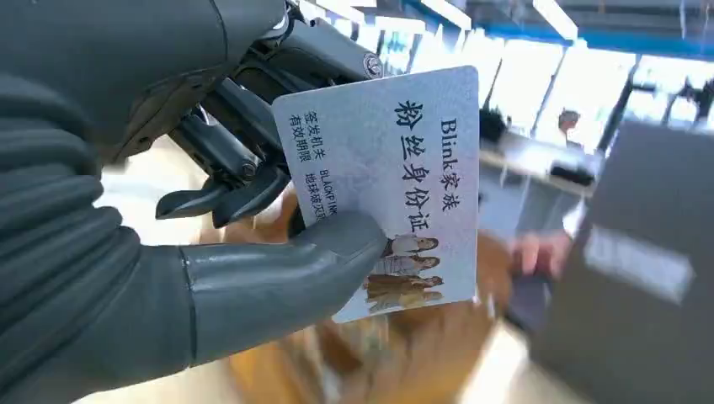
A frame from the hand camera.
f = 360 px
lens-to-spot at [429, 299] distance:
0.143 m
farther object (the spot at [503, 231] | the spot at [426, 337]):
the spot at [503, 231]
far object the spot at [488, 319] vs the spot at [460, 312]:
the spot at [488, 319]
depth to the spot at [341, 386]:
0.181 m
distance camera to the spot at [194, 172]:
0.683 m
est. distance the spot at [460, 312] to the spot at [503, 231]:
2.440 m
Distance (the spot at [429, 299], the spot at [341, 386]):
0.075 m
